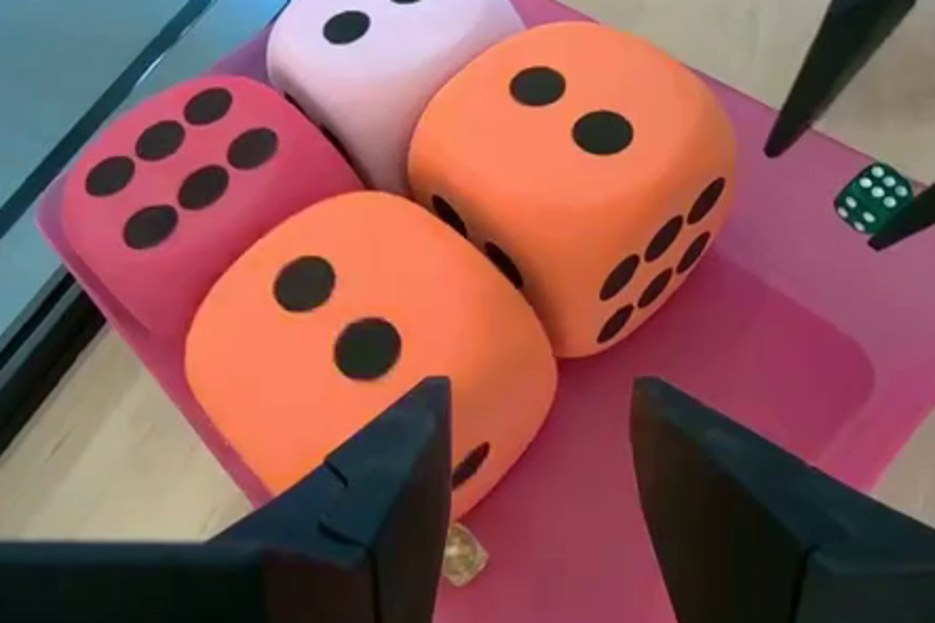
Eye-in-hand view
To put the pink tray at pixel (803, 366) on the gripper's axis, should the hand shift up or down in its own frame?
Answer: down
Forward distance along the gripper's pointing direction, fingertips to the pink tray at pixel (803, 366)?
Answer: 4.8 in
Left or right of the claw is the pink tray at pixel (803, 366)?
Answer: right
